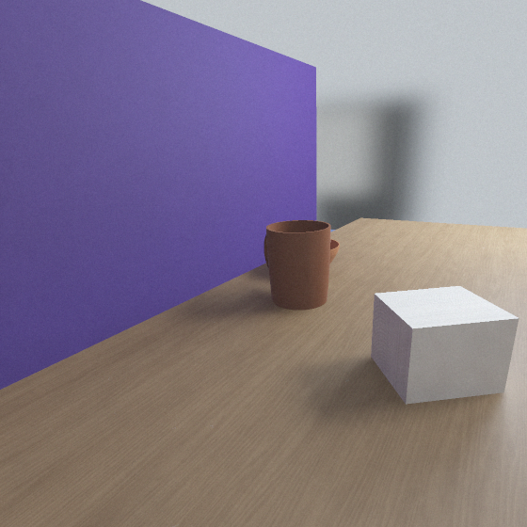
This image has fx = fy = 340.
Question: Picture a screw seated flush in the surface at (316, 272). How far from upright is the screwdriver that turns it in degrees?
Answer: roughly 88 degrees

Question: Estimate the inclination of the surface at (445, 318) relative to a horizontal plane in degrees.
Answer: roughly 0 degrees

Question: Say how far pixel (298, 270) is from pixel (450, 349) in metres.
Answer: roughly 0.212 m

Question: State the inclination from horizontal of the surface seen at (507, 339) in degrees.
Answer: roughly 90 degrees

